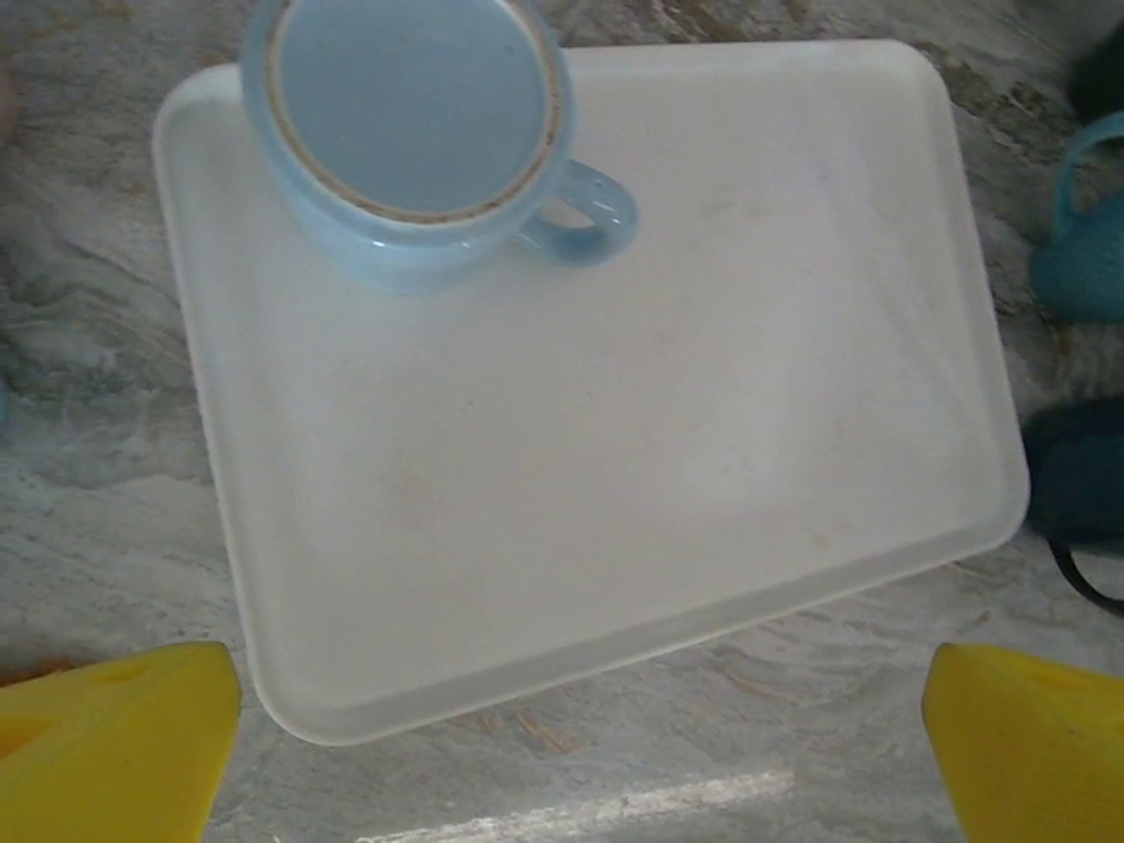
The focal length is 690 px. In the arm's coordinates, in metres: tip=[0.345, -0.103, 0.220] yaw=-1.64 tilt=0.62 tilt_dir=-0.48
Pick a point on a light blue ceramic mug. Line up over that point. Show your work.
Light blue ceramic mug: pixel (415, 134)
Where the gripper would land: (448, 559)
Error right in the image ≈ -0.021 m
Error up in the image ≈ 0.137 m
Image right, in the arm's axes = (cos(yaw), sin(yaw)) = (cos(-1.64), sin(-1.64)) = (-0.069, -0.998)
Image up, in the arm's axes = (-sin(yaw), cos(yaw)) = (0.998, -0.069)
Move = error right × image right + error up × image up = -0.021 × (-0.069, -0.998) + 0.137 × (0.998, -0.069) = (0.138, 0.012) m
New position = tip + move = (0.345, -0.103) + (0.138, 0.012) = (0.483, -0.091) m
Distance to move = √(0.138² + 0.012²) = 0.139 m
Lined up already (within 0.02 m)? 0.139 ≥ 0.02, so no
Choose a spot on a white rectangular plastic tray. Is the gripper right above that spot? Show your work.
White rectangular plastic tray: pixel (615, 441)
Where the gripper would land: (448, 559)
Error right in the image ≈ 0.074 m
Error up in the image ≈ 0.051 m
Image right, in the arm's axes = (cos(yaw), sin(yaw)) = (cos(-1.64), sin(-1.64)) = (-0.069, -0.998)
Image up, in the arm's axes = (-sin(yaw), cos(yaw)) = (0.998, -0.069)
Move = error right × image right + error up × image up = 0.074 × (-0.069, -0.998) + 0.051 × (0.998, -0.069) = (0.046, -0.077) m
New position = tip + move = (0.345, -0.103) + (0.046, -0.077) = (0.391, -0.180) m
Distance to move = √(0.046² + (-0.077)²) = 0.090 m
Lined up (within 0.02 m)? 0.090 ≥ 0.02, so no
